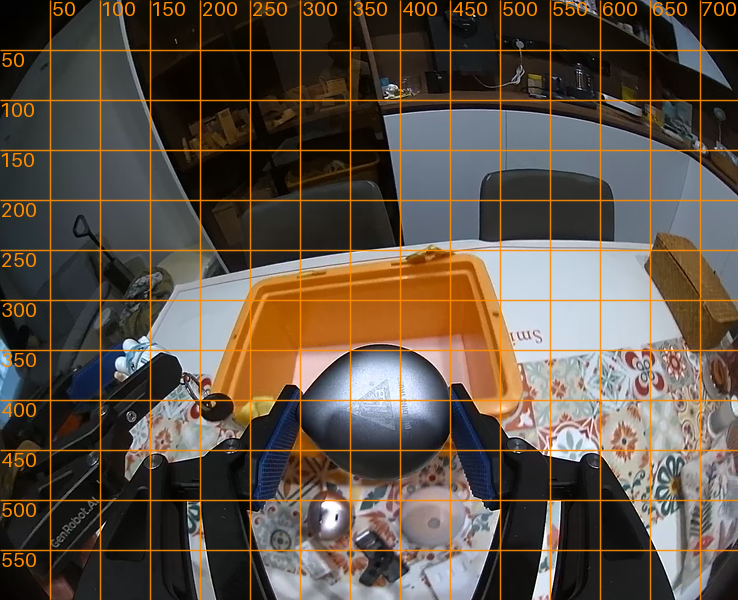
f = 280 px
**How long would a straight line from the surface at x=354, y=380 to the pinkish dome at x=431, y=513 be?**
Approximately 23.6 cm.

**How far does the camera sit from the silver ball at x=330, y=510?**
Roughly 26.2 cm from the viewpoint.

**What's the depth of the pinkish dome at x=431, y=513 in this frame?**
I'd estimate 24.0 cm.

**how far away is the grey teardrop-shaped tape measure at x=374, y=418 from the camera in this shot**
Its depth is about 9.4 cm.

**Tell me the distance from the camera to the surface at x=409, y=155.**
78.4 cm or so.

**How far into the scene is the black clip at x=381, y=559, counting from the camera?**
About 21.3 cm.

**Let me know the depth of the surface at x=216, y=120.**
Around 80.7 cm.

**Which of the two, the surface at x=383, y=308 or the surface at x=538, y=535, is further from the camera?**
Farther: the surface at x=383, y=308

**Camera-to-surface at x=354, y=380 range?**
It's roughly 10.2 cm from the lens.

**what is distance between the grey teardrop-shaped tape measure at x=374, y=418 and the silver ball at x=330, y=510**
Around 25.0 cm, point to point.

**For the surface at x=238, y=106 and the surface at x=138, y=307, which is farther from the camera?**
That's the surface at x=138, y=307.

